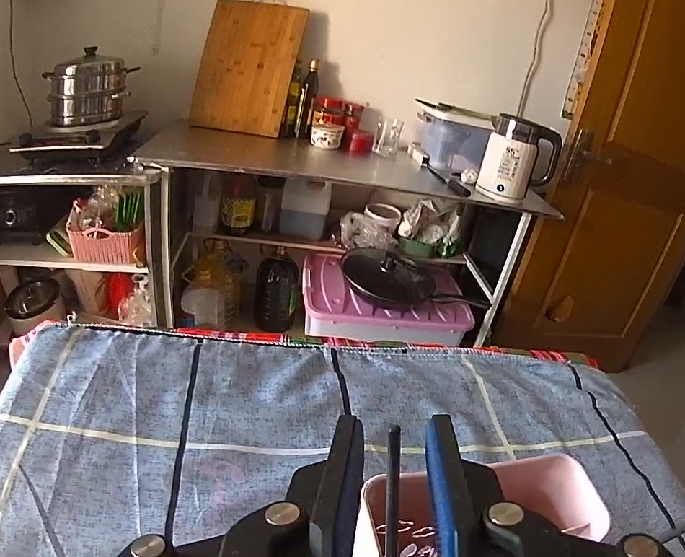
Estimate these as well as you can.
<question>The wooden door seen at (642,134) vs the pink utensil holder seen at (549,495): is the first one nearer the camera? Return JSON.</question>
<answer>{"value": false}</answer>
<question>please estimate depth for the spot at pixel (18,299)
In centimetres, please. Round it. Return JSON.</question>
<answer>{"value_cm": 120}</answer>
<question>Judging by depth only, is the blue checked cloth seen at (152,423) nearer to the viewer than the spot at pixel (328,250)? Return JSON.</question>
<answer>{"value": true}</answer>
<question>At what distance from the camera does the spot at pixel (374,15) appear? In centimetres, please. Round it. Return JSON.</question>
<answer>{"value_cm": 127}</answer>
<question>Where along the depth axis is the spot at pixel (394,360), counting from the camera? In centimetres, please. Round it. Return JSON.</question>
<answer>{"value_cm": 52}</answer>
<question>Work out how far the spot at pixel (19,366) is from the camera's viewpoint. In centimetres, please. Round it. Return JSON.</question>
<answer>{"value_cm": 40}</answer>
